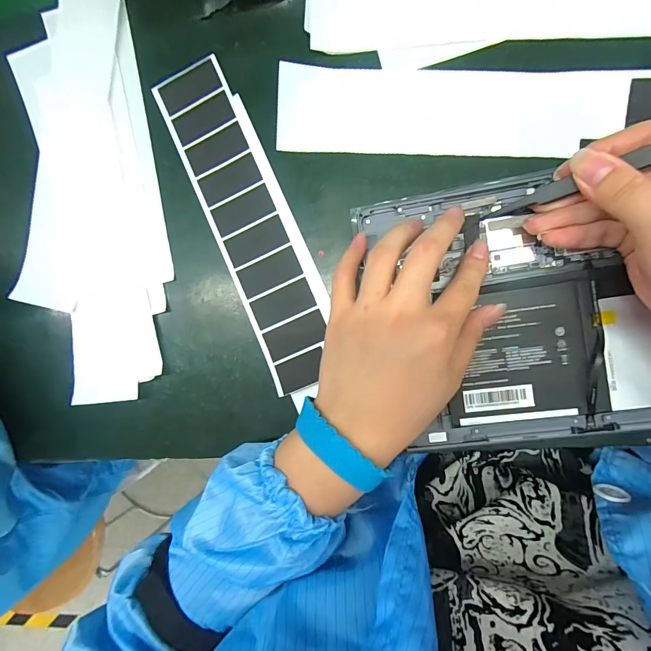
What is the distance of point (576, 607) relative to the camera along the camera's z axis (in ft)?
0.596

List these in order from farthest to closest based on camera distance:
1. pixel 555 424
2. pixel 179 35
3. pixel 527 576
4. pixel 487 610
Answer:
pixel 179 35, pixel 555 424, pixel 527 576, pixel 487 610

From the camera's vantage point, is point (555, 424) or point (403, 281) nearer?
point (403, 281)

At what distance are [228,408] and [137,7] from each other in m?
0.335

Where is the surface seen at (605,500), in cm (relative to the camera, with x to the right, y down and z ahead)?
(18.0, 11.3, 23.9)

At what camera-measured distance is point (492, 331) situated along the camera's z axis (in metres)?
0.243

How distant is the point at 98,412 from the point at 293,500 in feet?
0.672

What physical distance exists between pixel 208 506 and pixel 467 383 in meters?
0.182

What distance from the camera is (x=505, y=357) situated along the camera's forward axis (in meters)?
0.243

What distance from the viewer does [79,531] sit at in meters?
0.600

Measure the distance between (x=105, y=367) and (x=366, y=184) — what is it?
0.923 feet

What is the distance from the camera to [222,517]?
0.225m

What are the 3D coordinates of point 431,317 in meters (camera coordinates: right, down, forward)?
(0.056, -0.004, 0.197)

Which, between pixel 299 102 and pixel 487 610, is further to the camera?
pixel 299 102

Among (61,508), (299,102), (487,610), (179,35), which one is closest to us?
(487,610)

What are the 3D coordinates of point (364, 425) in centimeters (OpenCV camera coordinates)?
(2.1, 5.4, 20.1)

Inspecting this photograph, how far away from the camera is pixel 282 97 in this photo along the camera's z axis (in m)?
0.273

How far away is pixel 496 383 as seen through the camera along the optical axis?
246 mm

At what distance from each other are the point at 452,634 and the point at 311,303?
21.1cm

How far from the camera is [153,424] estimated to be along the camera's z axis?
1.009 ft

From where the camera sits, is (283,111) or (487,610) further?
(283,111)

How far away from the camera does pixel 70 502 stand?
0.538 meters

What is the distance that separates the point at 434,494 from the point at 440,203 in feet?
0.724
